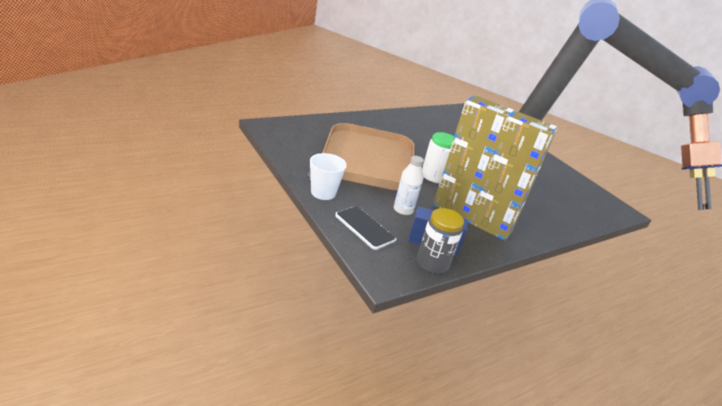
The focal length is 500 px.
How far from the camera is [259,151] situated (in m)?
1.435

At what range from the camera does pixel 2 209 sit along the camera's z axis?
6.743 ft

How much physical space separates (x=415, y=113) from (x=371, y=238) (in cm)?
81.6

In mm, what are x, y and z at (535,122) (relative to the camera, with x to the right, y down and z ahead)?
(395, -184, 1129)

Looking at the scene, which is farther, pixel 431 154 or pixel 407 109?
pixel 407 109

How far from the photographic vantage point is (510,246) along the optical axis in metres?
1.245

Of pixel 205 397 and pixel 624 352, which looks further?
pixel 624 352

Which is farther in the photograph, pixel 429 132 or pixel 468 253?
pixel 429 132

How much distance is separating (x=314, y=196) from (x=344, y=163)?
0.112 meters

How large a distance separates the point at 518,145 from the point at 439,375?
963 mm

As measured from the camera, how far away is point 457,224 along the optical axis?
41.08 inches

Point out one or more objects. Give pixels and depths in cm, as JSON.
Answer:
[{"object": "jar", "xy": [440, 240], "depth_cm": 104.9}, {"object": "phone", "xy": [366, 227], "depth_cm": 118.8}, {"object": "cup", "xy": [325, 180], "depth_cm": 122.3}, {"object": "bottle", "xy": [409, 187], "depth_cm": 123.1}]

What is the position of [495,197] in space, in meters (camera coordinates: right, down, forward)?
(0.331, -0.013, 1.228)

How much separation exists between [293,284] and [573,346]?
3.748 ft

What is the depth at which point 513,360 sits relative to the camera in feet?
6.142

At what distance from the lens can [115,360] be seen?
1578 mm

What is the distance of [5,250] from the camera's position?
1875 mm

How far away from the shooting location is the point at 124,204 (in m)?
2.219
